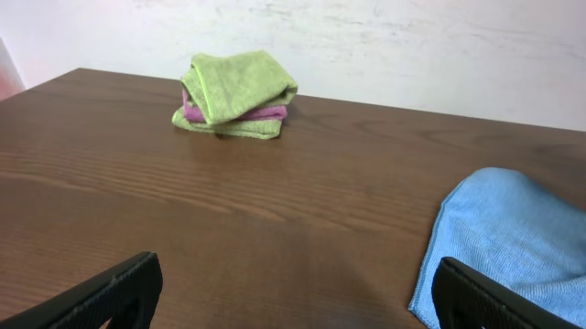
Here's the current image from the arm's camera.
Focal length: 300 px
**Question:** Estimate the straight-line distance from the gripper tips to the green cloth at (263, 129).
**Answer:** 37.8 cm

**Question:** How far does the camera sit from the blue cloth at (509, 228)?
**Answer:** 34.4 cm

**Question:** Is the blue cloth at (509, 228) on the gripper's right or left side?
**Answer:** right

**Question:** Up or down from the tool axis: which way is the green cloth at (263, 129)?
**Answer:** down

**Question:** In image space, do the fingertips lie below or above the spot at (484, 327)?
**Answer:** above

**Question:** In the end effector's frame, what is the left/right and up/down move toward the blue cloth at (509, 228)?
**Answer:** right 25.1 cm; down 14.7 cm

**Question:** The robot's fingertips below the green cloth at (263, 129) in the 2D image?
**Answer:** yes

